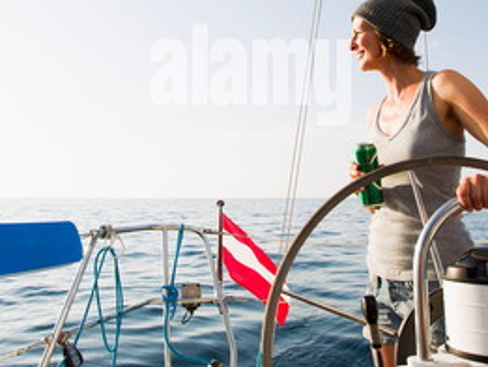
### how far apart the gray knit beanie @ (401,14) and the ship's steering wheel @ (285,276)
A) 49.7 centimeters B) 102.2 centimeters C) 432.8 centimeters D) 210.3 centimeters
B

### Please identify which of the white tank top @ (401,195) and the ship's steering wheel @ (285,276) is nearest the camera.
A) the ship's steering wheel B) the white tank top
A

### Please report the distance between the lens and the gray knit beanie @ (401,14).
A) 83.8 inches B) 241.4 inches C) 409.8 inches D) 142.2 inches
A

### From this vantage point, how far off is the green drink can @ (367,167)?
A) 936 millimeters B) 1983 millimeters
B

